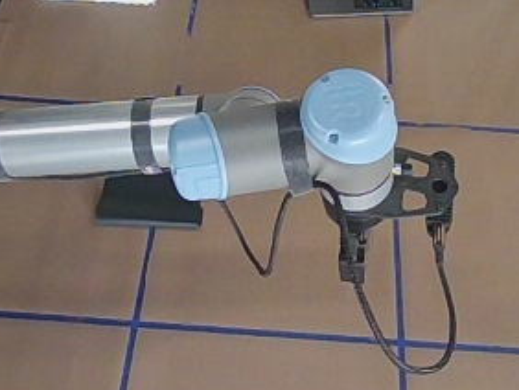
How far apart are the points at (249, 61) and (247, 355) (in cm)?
56.9
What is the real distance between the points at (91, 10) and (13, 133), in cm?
74.3
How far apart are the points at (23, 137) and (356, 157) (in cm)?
36.5
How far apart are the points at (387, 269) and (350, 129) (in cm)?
59.5
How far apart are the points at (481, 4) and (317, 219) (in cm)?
62.2
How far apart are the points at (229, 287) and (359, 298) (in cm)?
20.2
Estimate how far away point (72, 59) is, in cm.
132.5
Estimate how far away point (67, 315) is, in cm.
103.0
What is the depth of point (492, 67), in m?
1.313
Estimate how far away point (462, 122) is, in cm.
124.0
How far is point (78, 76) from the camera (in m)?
1.300
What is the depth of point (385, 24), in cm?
138.1
